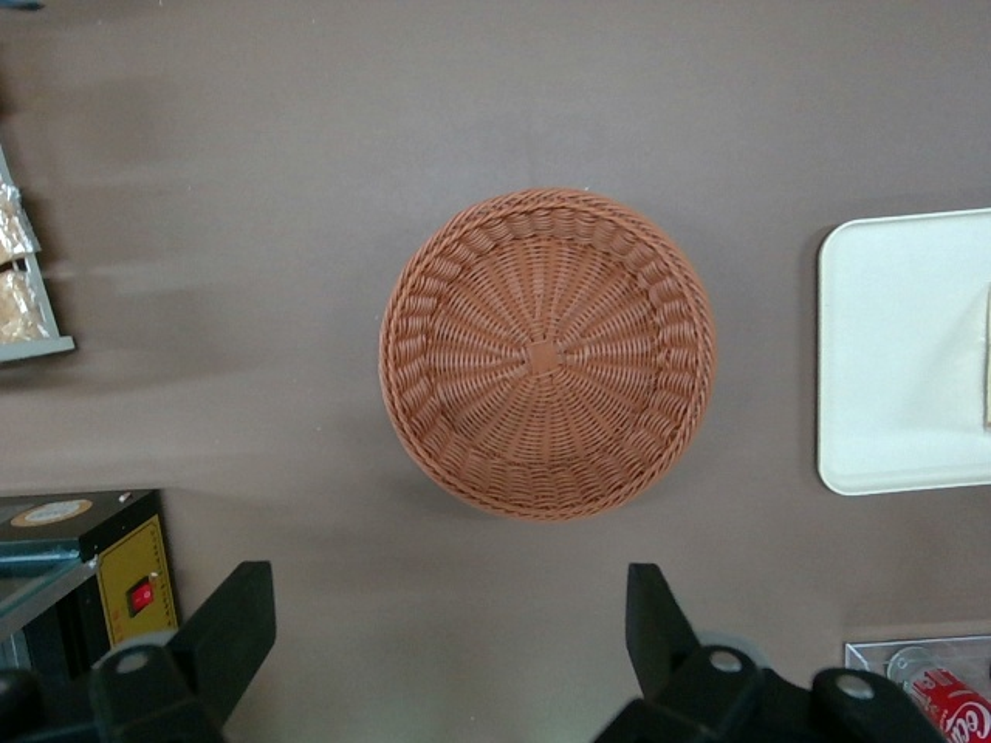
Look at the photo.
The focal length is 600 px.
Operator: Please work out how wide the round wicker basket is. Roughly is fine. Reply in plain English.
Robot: 29 cm wide.
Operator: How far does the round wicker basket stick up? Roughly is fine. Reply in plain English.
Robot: I'd say 6 cm.
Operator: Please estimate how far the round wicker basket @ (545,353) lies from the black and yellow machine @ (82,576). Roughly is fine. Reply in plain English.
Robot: That's roughly 43 cm.
